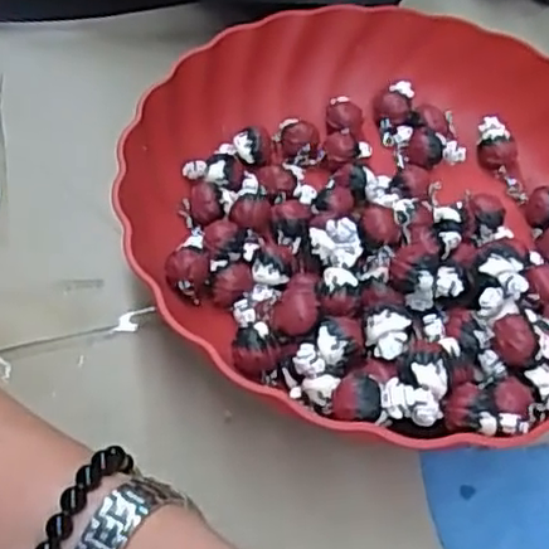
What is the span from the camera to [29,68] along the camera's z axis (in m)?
0.444

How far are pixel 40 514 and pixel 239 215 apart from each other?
15.6 cm

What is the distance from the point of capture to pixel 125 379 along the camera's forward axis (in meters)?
0.341

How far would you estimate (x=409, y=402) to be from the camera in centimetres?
28.0

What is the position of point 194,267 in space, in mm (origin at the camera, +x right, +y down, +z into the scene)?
(-33, -3, 334)

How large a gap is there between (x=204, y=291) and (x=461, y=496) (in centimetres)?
13.1

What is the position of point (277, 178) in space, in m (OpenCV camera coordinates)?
(0.002, -0.046, 0.375)

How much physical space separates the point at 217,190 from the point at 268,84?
0.075 metres

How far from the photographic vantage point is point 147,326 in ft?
1.138

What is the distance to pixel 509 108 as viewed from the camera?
0.419 m

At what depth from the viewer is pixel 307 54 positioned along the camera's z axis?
41.4cm

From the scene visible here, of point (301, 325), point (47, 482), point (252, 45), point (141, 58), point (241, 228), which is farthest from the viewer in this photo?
point (141, 58)

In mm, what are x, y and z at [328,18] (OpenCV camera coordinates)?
(28, -137, 410)

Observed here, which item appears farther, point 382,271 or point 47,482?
point 382,271

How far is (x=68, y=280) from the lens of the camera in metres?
0.356

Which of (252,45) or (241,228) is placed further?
(252,45)

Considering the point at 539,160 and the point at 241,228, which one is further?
the point at 539,160

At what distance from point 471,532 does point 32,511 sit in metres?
0.159

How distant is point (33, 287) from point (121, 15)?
182mm

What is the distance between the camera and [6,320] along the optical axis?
13.71 inches

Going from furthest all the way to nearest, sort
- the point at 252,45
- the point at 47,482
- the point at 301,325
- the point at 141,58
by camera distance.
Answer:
the point at 141,58 → the point at 252,45 → the point at 301,325 → the point at 47,482

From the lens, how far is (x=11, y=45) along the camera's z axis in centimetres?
44.9

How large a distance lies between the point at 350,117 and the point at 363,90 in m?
0.023
